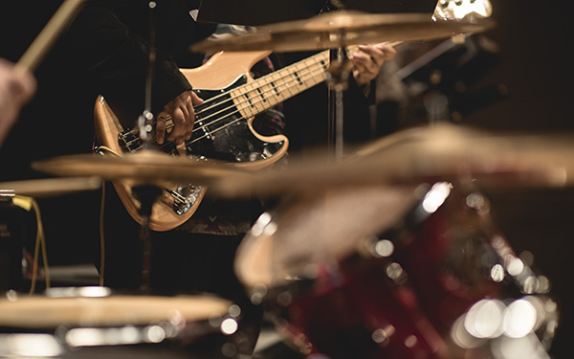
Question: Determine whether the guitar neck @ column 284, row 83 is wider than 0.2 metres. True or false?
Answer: False

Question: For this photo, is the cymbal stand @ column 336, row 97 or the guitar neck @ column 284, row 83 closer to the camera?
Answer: The cymbal stand

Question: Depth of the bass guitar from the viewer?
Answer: Approx. 2.02 metres

